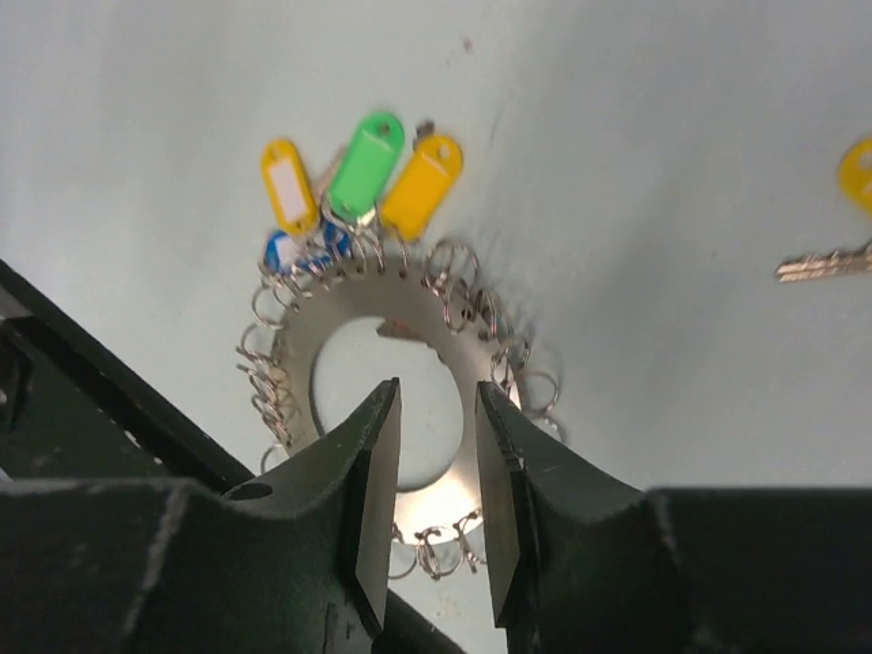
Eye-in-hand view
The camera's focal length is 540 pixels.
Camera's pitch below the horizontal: 63°
